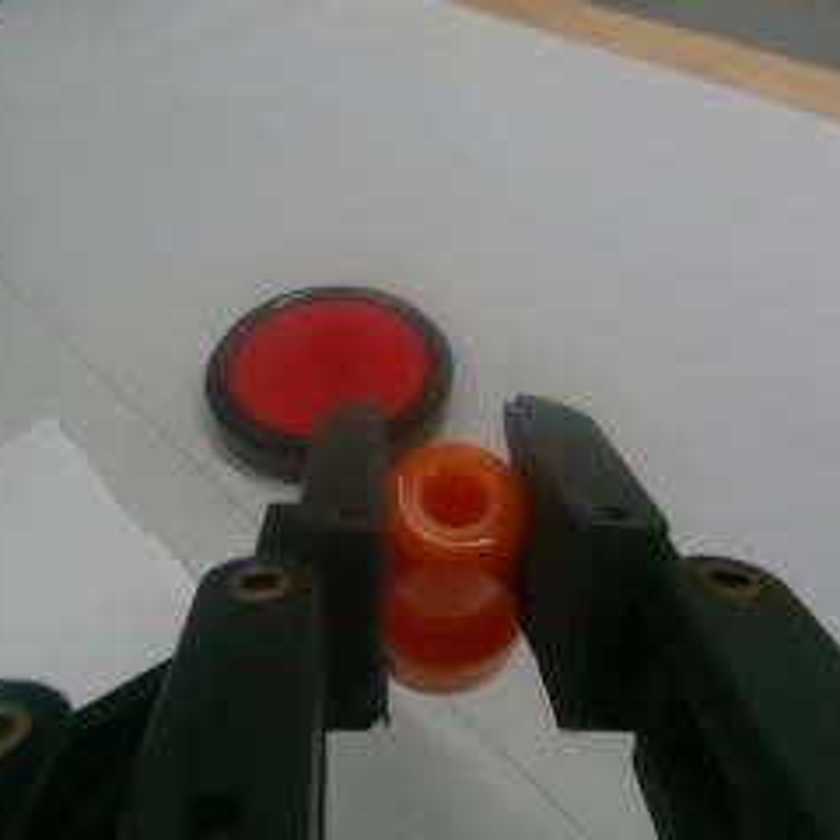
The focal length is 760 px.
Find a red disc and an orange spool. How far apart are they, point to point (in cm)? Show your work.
Red disc: at (334, 351), depth ≈ 21.7 cm
Orange spool: at (467, 561), depth ≈ 8.7 cm
Gap in the image plane ≈ 4.2 cm
Depth gap = 21.7 - 8.7 = 13.0 cm
Straight-line distance = sqrt(gap in the image plane^2 + depth gap^2) = sqrt(4.2^2 + 13.0^2) = 13.7 cm
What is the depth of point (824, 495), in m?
0.191
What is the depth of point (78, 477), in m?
0.205
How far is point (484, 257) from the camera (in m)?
0.264
